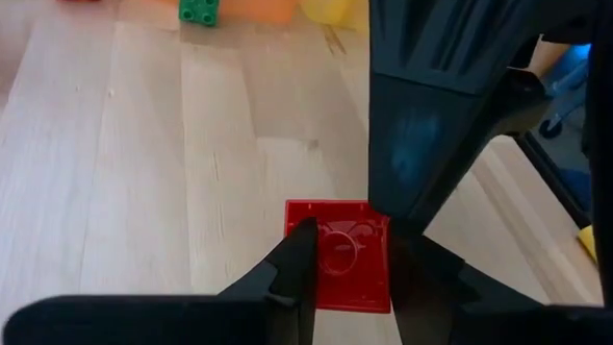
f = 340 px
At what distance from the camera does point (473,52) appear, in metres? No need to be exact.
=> Around 0.08 metres
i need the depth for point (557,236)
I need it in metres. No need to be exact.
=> Around 0.28 metres
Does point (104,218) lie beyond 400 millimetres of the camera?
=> Nope
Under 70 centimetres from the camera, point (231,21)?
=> Yep
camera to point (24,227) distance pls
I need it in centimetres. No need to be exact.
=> Around 16 centimetres
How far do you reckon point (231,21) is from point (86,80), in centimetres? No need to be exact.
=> Around 14 centimetres
